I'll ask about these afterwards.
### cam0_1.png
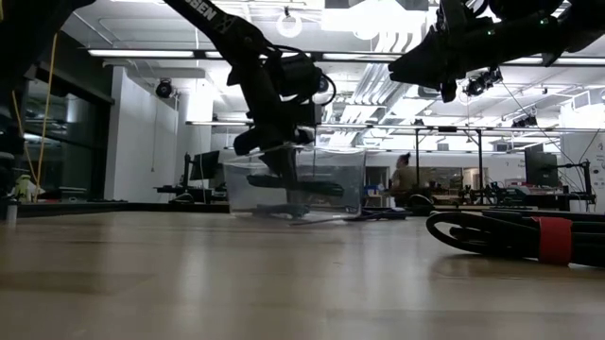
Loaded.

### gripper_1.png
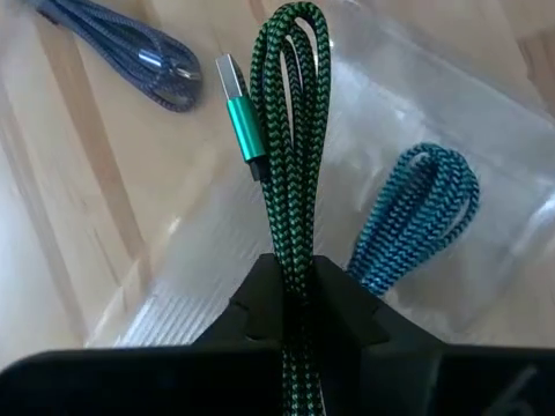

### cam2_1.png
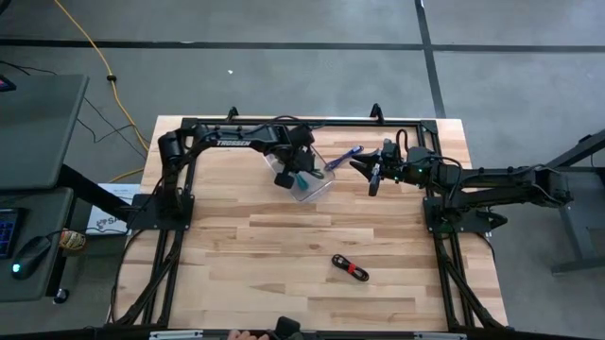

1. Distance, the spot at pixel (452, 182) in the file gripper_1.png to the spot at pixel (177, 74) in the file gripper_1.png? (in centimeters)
It's about 11.9 centimeters.
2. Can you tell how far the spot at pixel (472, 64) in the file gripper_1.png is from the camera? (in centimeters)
I'd say 14.5 centimeters.
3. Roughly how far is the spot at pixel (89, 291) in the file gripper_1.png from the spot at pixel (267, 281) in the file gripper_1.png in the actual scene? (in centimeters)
Roughly 13.0 centimeters in a straight line.
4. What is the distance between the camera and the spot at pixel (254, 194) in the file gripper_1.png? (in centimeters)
Approximately 16.2 centimeters.
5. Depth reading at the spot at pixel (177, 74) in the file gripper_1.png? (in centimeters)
The spot at pixel (177, 74) in the file gripper_1.png sits about 16.2 centimeters away.
